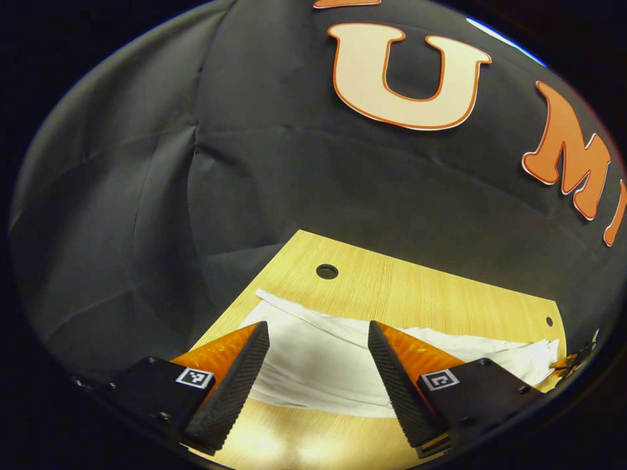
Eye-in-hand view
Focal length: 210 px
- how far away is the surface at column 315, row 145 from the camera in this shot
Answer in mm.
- roughly 415 mm
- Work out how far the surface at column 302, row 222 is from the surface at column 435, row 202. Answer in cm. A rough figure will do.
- roughly 36 cm
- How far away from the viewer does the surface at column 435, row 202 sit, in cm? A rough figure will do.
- roughly 40 cm
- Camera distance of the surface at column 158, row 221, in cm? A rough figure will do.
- roughly 45 cm
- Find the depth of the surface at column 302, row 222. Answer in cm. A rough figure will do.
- roughly 59 cm
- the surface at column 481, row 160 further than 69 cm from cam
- no
